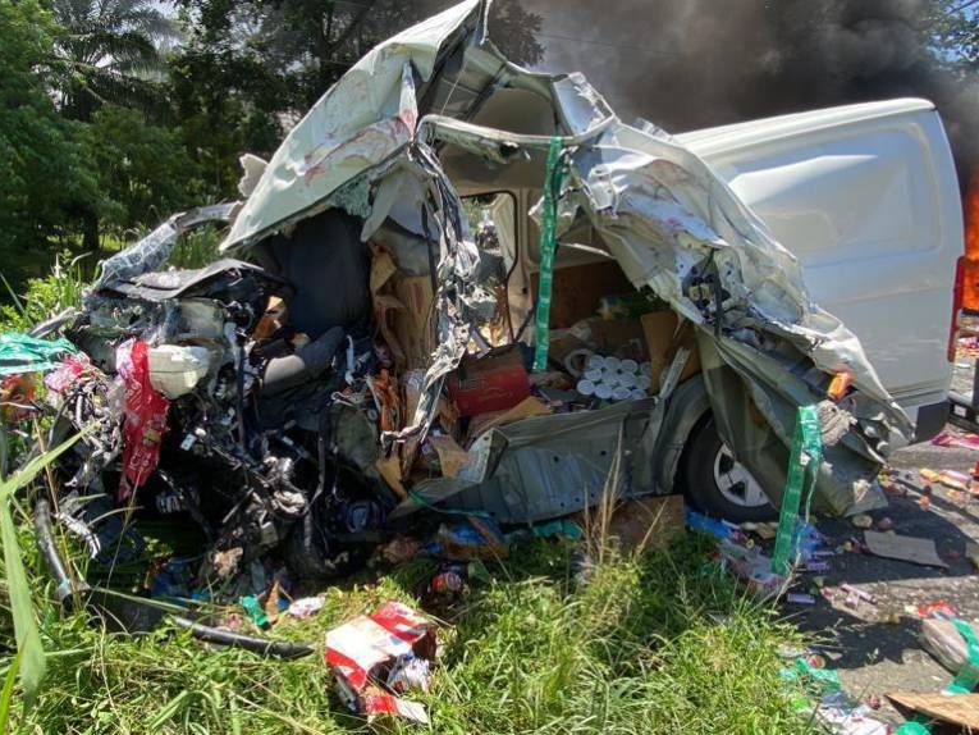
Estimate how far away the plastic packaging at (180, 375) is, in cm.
330.5
